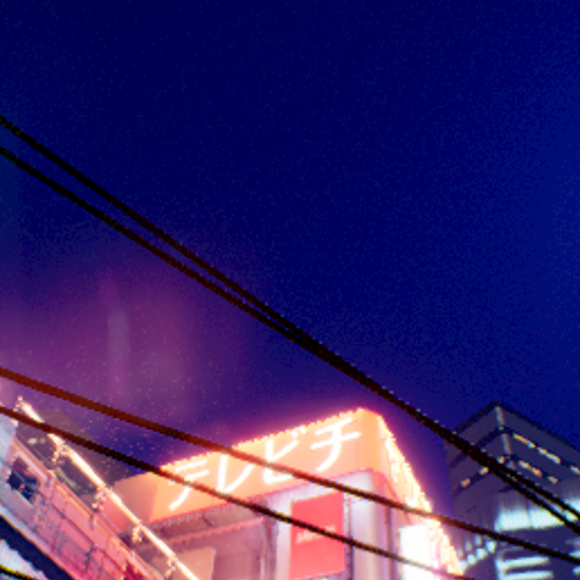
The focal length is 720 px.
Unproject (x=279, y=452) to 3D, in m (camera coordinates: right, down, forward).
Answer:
(-0.67, 8.81, 37.33)

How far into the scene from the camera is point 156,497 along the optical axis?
127 ft

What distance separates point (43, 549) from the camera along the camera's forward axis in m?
18.4

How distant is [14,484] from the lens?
21250 millimetres

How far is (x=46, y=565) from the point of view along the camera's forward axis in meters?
19.2

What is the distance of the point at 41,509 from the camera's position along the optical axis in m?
19.1

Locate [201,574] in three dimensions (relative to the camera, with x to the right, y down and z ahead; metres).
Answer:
(-4.16, 13.33, 31.43)

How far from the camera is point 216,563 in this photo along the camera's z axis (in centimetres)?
3340

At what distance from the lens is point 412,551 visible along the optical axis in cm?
3170

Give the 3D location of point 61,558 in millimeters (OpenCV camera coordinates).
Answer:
(-6644, 7822, 19156)

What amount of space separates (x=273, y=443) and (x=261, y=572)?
948 centimetres

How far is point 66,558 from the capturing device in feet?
63.4

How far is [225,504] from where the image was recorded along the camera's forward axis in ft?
119
